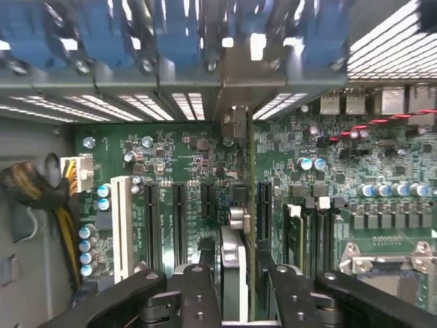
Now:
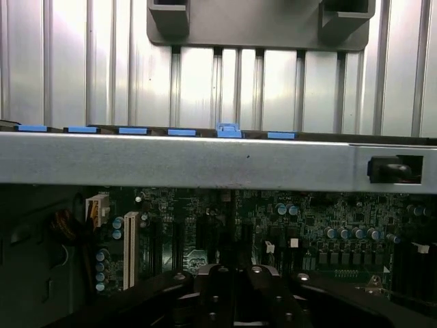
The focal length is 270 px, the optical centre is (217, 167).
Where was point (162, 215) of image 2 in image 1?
[159, 179]
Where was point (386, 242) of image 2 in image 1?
[434, 200]
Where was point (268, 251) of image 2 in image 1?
[293, 214]
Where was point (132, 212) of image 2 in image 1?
[121, 176]
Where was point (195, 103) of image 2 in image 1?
hidden
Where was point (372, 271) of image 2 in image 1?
[418, 237]
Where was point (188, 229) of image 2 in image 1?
[192, 195]
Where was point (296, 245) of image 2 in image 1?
[327, 205]
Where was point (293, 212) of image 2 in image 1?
[321, 166]
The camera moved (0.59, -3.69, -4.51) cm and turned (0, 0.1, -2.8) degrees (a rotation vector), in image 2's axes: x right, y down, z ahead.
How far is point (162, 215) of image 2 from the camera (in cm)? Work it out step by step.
Same point in image 1: (159, 179)
Lens distortion: small
With the camera's turn undone = (159, 179) rotated by (0, -0.1, 2.8) degrees = (158, 176)
Parallax in y = 176 − 215 = -39 px
Pixels from centre = 176 − 167 = 9 px
Depth = (focal length × move down − pixels from centre × move ahead) / parallax = (270 × (-3.69) − 9 × (-4.51)) / (-39) = (-996.3 − (-40.59)) / (-39) = -955.71 / (-39) = 24.5 cm
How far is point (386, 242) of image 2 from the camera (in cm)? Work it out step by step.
Same point in image 1: (434, 200)
Lens distortion: small
With the camera's turn undone = (434, 200) rotated by (0, -0.1, 2.8) degrees = (431, 210)
Parallax in x = 431 − 386 = 45 px
Pixels from centre = 431 − 217 = 214 px
Depth = (focal length × move right − pixels from centre × move ahead) / parallax = (270 × 0.59 − 214 × (-4.51)) / 45 = (159.3 − (-965.14)) / 45 = 1124.44 / 45 = 25.0 cm
